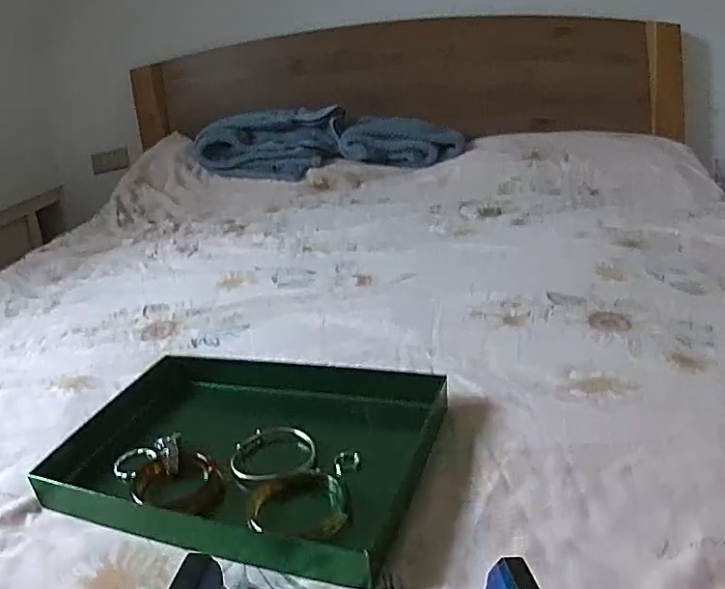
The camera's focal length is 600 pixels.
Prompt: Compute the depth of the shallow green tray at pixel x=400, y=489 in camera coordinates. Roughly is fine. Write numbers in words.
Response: thirty-eight centimetres

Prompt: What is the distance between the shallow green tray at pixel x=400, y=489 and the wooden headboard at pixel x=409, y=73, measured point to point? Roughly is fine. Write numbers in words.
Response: one hundred sixty-eight centimetres

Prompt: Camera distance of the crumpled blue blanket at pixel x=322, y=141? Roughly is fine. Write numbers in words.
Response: one hundred sixty-three centimetres

